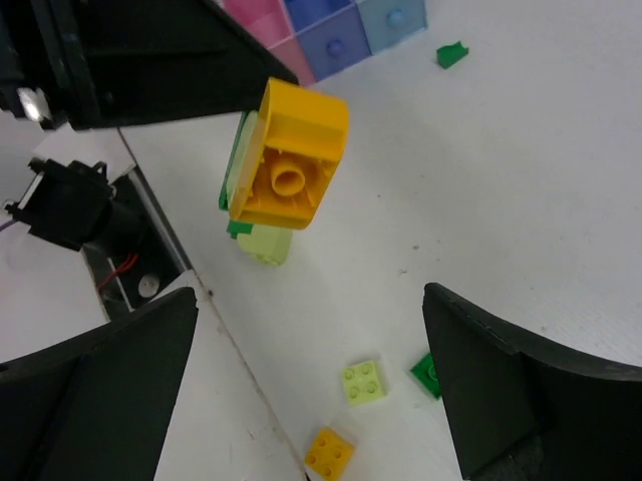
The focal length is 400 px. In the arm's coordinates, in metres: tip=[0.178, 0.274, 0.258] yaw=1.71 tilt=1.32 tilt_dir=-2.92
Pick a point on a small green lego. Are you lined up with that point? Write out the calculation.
Small green lego: pixel (362, 383)
Spot straight below the gripper: (401, 369)
Gap right in the picture ≈ -0.032 m
Gap up in the picture ≈ -0.012 m
Picture right, in the arm's axes = (cos(yaw), sin(yaw)) = (cos(1.71), sin(1.71)) = (-0.139, 0.990)
Picture up, in the arm's axes = (-sin(yaw), cos(yaw)) = (-0.990, -0.139)
Move = gap right × picture right + gap up × picture up = -0.032 × (-0.139, 0.990) + (-0.012) × (-0.990, -0.139) = (0.016, -0.030) m
Target = tip + move = (0.178, 0.274) + (0.016, -0.030) = (0.194, 0.244) m
Length of the move = √(0.016² + (-0.030)²) = 0.034 m
Lined up (within 0.02 m)? 0.034 ≥ 0.02, so no
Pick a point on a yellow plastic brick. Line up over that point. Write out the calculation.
Yellow plastic brick: pixel (299, 135)
Spot straight below the gripper: (401, 369)
Gap right in the picture ≈ 0.005 m (measured parallel to the ground, though from here the point appears left of the landing spot)
Gap up in the picture ≈ 0.054 m
Picture right, in the arm's axes = (cos(yaw), sin(yaw)) = (cos(1.71), sin(1.71)) = (-0.139, 0.990)
Picture up, in the arm's axes = (-sin(yaw), cos(yaw)) = (-0.990, -0.139)
Move = gap right × picture right + gap up × picture up = 0.005 × (-0.139, 0.990) + 0.054 × (-0.990, -0.139) = (-0.054, -0.003) m
Target = tip + move = (0.178, 0.274) + (-0.054, -0.003) = (0.124, 0.271) m
Length of the move = √((-0.054)² + (-0.003)²) = 0.054 m
Lined up to begin with (within 0.02 m)? 0.054 ≥ 0.02, so no
